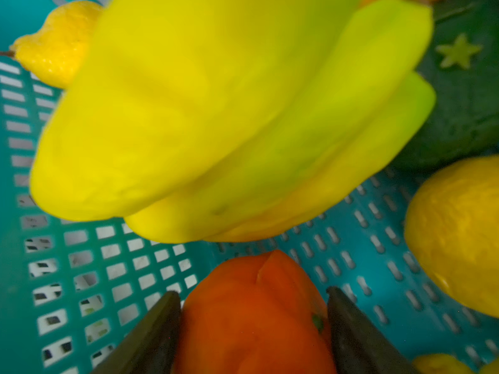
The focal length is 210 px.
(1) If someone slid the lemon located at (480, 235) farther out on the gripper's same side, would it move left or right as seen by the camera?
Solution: Right.
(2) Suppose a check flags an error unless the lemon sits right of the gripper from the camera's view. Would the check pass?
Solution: Yes.
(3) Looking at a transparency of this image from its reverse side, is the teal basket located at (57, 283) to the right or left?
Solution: Right.
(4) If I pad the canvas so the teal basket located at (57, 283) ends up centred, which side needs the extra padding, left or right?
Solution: Left.
